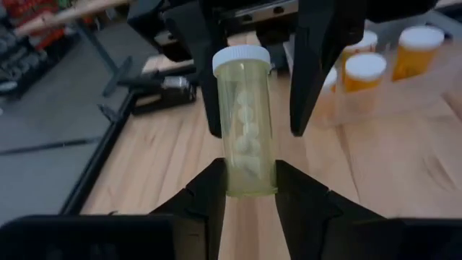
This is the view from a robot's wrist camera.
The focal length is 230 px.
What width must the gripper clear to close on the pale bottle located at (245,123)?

2.2 centimeters or so.

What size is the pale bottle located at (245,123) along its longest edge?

About 6.4 centimeters, I think.

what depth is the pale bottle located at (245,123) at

The pale bottle located at (245,123) sits about 10.0 centimeters away.

